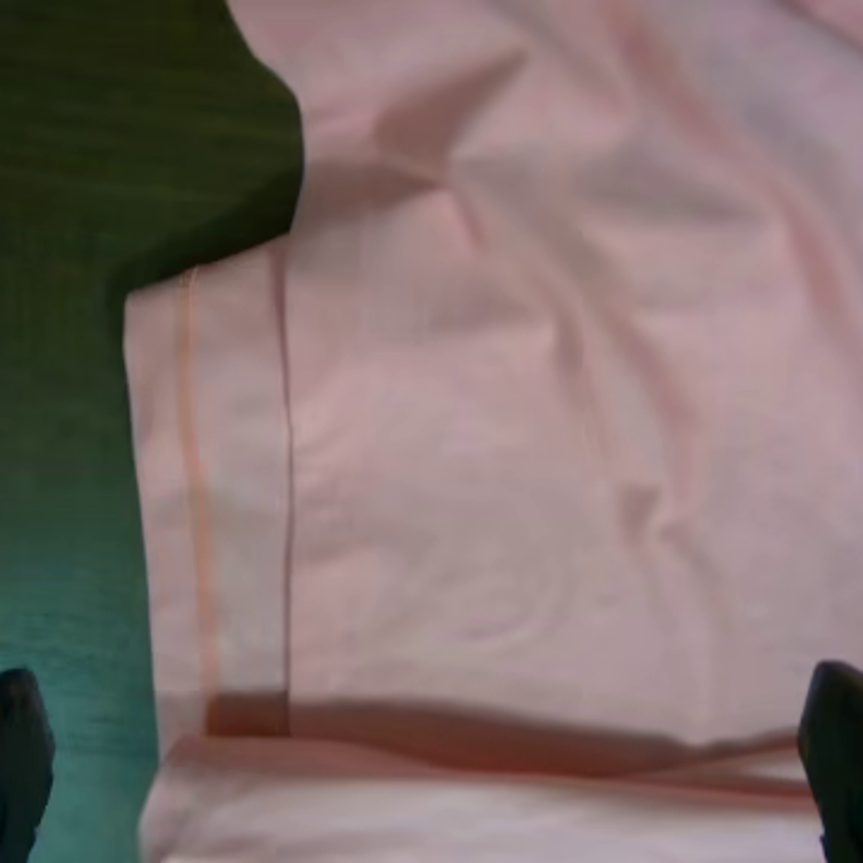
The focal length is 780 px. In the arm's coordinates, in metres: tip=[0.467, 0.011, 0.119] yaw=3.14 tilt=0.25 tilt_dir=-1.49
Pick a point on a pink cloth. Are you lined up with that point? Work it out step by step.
Pink cloth: at (682, 399)
Going straight down, the gripper lands at: (438, 458)
Gap right in the picture ≈ 0.067 m
Gap up in the picture ≈ 0.018 m
Picture right, in the arm's axes = (cos(yaw), sin(yaw)) = (cos(3.14), sin(3.14)) = (-1.000, 0.002)
Picture up, in the arm's axes = (-sin(yaw), cos(yaw)) = (-0.002, -1.000)
Move = gap right · picture right + gap up · picture up = 0.067 · (-1.000, 0.002) + 0.018 · (-0.002, -1.000) = (-0.067, -0.018) m
Goal = tip + move = (0.467, 0.011) + (-0.067, -0.018) = (0.400, -0.007) m
Length of the move = √((-0.067)² + (-0.018)²) = 0.069 m
Lined up (within 0.02 m)? 0.069 ≥ 0.02, so no
